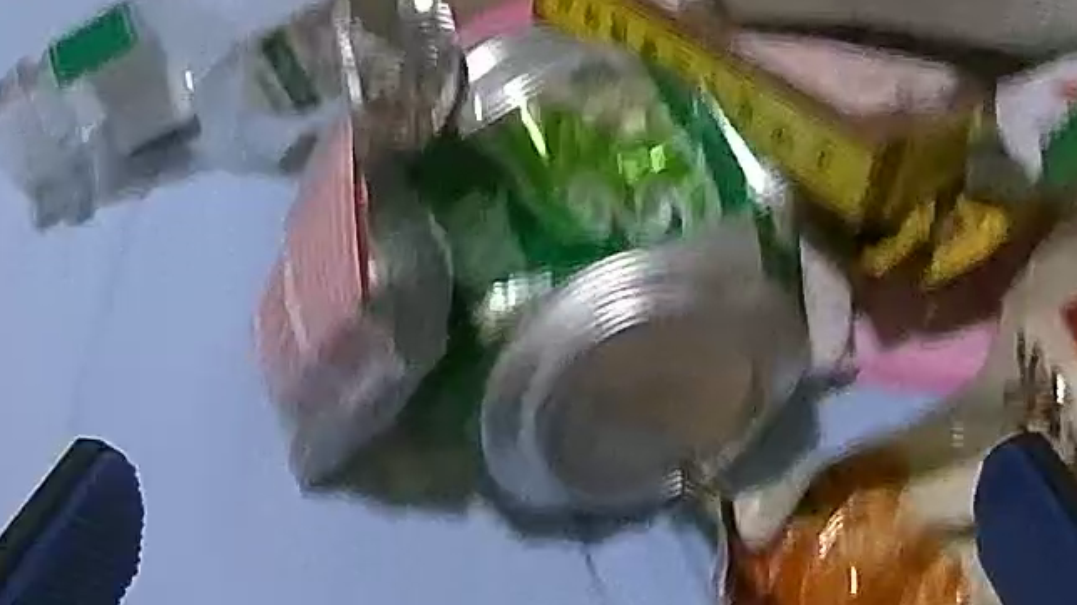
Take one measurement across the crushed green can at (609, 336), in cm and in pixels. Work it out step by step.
Physical size ≈ 10.3 cm
Opposite edges: (603, 46), (613, 515)
Size in pixels = √((613 - 603)² + (515 - 46)²) = 469 px
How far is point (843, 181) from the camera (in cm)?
22.1
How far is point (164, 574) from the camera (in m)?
0.204
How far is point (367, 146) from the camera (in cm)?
21.6
